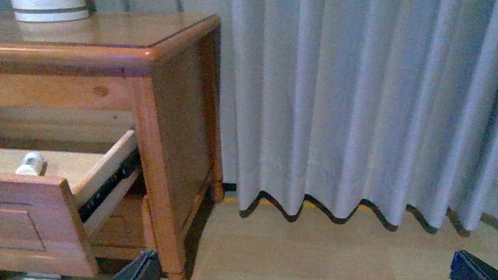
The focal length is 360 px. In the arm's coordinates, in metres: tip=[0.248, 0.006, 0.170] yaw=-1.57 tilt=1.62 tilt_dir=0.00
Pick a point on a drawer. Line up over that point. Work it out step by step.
Drawer: pixel (35, 211)
Going straight down, the gripper lands: below the picture
Offset right in the picture ≈ -0.271 m
Offset up in the picture ≈ 0.250 m
Picture right, in the arm's axes = (cos(yaw), sin(yaw)) = (cos(-1.57), sin(-1.57)) = (0.001, -1.000)
Picture up, in the arm's axes = (-sin(yaw), cos(yaw)) = (1.000, 0.001)
Move = offset right × picture right + offset up × picture up = -0.271 × (0.001, -1.000) + 0.250 × (1.000, 0.001) = (0.250, 0.271) m
New position = tip + move = (0.248, 0.006) + (0.250, 0.271) = (0.498, 0.277) m
Distance to move = √(0.250² + 0.271²) = 0.369 m
Lined up to begin with (within 0.02 m)? 0.369 ≥ 0.02, so no
